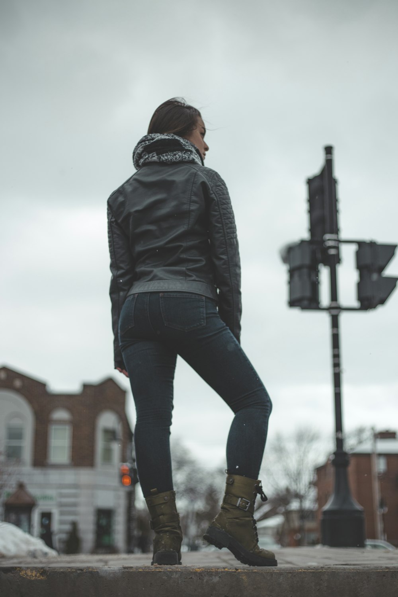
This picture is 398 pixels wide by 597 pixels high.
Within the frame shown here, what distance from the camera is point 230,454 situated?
108 inches

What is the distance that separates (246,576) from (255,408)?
74cm

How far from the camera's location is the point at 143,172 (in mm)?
3092

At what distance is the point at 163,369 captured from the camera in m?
2.89

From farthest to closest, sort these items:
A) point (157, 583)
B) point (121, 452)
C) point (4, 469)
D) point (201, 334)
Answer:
point (121, 452), point (4, 469), point (201, 334), point (157, 583)

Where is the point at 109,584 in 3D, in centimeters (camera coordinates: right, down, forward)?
(-29, 91, 222)

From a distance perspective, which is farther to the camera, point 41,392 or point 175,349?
point 41,392

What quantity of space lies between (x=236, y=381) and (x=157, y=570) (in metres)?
0.84

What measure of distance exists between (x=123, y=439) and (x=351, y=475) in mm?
32367

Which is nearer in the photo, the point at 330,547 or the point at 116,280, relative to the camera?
the point at 116,280

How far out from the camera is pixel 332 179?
8.75m

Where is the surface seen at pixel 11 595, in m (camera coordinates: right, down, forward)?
(-0.60, 0.96, 2.23)

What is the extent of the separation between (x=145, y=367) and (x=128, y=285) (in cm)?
41

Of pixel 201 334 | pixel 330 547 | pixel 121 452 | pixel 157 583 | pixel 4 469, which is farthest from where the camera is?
pixel 121 452

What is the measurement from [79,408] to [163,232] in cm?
3519

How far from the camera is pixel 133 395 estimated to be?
294 cm

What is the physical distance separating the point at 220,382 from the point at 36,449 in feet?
115

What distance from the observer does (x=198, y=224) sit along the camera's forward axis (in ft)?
9.68

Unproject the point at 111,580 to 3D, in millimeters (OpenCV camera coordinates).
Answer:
(-281, 905, 2221)

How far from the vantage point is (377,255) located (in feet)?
26.9

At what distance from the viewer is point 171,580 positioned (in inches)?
86.8

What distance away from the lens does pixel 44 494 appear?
116 feet

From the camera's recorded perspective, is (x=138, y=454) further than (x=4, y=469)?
No
